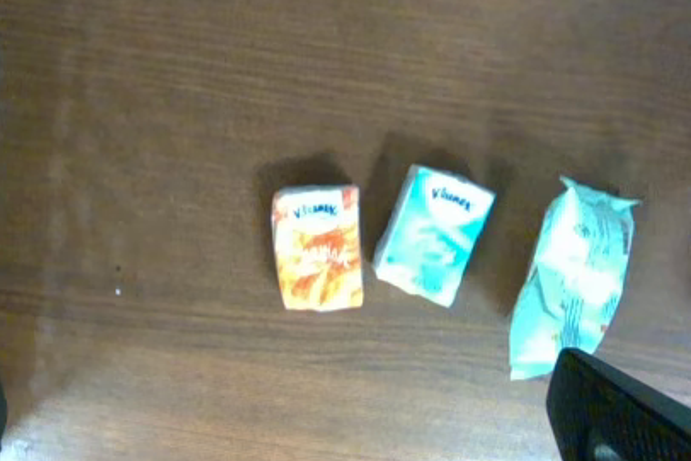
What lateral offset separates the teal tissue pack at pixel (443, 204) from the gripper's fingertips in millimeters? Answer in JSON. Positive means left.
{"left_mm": -99}
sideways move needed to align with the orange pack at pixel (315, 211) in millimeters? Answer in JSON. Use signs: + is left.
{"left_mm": -21}
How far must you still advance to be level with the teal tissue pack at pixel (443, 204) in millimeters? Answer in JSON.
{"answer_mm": 229}
